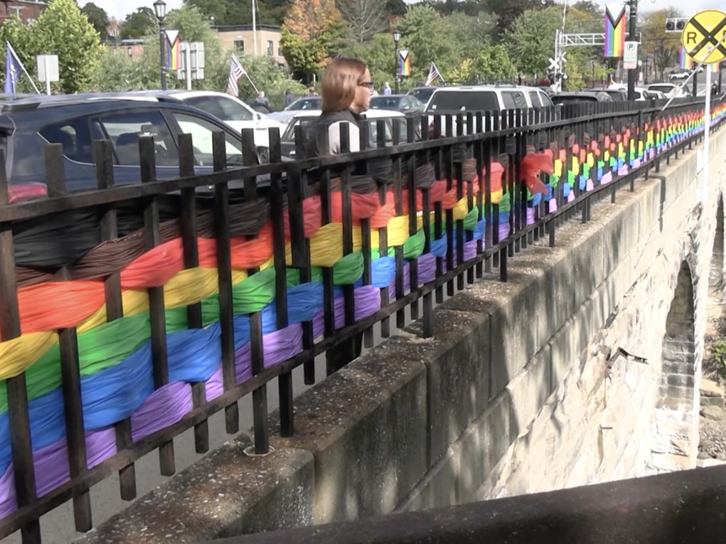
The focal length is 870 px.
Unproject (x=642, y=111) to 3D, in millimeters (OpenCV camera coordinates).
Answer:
(2911, -1669, 8953)

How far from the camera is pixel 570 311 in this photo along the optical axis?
5.19 meters

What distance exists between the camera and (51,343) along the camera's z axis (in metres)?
1.96

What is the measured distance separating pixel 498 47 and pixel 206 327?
198ft

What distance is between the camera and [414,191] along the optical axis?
3.58 meters

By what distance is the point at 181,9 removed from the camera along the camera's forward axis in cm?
5960

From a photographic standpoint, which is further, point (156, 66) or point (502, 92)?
point (156, 66)

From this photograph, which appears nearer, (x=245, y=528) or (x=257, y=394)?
(x=245, y=528)

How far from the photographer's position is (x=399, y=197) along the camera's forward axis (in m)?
3.49

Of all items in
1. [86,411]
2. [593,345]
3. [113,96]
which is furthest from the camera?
[113,96]

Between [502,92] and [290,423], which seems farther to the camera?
[502,92]

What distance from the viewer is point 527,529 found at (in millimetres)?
1761

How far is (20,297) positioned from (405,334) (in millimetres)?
1980

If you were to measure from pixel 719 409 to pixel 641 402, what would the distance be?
14.5 metres

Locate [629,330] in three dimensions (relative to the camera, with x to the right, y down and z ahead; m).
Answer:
(2.37, 0.52, 7.68)

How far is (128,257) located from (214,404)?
0.55 m

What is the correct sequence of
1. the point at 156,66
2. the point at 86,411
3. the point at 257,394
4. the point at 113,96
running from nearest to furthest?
the point at 86,411 → the point at 257,394 → the point at 113,96 → the point at 156,66

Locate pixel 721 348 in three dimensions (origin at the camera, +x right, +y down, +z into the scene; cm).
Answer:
(1013, 218, 2425)

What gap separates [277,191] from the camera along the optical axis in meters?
2.69

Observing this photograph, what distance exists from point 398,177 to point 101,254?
160 cm

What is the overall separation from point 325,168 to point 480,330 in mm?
1165

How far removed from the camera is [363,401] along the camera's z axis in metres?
2.91

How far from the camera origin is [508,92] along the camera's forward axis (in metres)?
17.1
